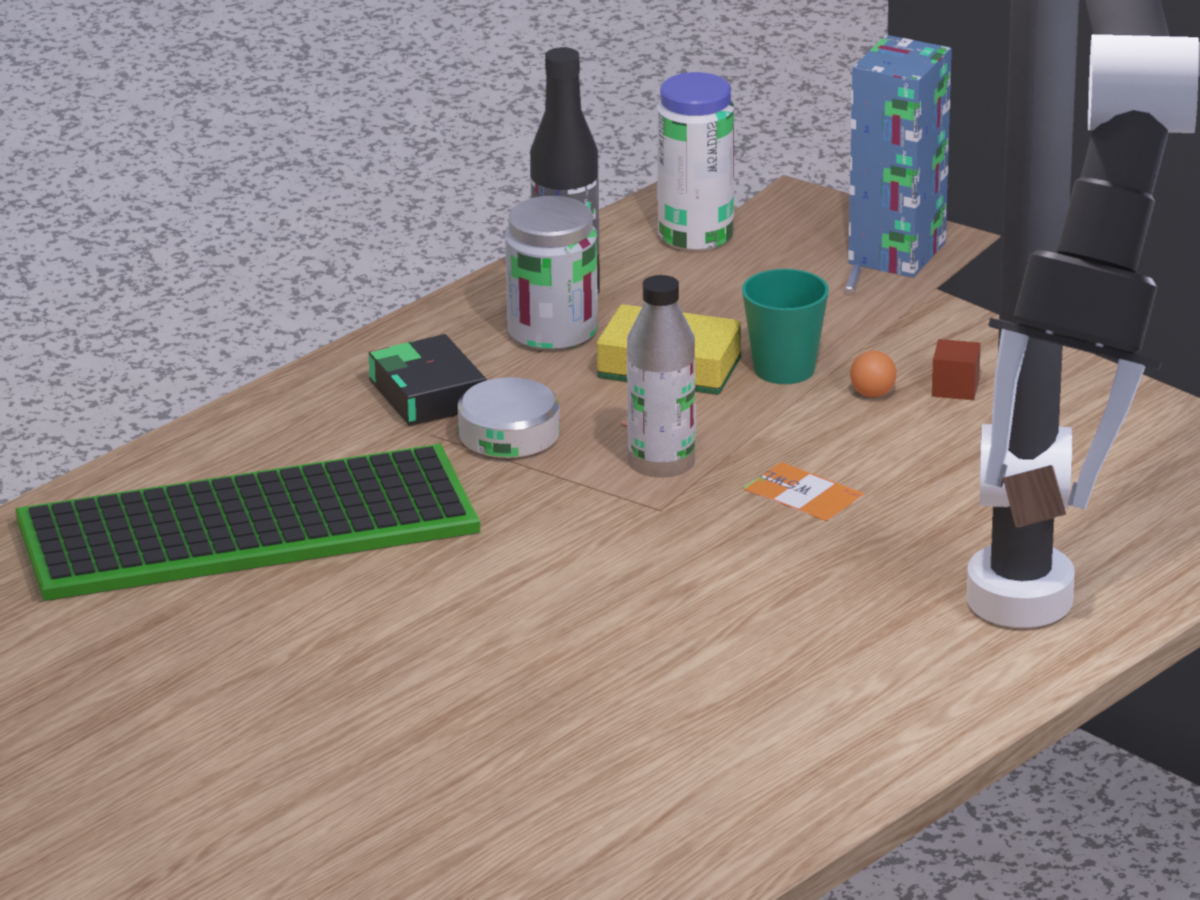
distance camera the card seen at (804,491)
approx. 3.69 m
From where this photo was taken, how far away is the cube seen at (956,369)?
approx. 3.81 m
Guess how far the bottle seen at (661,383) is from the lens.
approx. 3.67 m
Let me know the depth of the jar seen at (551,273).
approx. 3.86 m
